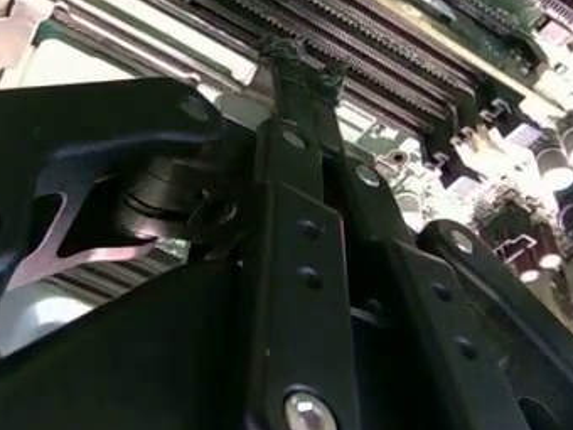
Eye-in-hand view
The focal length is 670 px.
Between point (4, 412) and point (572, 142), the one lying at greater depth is point (572, 142).
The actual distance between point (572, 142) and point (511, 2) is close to four centimetres.
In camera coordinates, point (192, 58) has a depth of sixteen centimetres.
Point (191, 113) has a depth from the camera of eleven centimetres.
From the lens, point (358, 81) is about sixteen centimetres away.
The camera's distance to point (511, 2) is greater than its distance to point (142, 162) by five centimetres.
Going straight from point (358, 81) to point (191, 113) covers seven centimetres.
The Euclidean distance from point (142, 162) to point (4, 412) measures five centimetres.
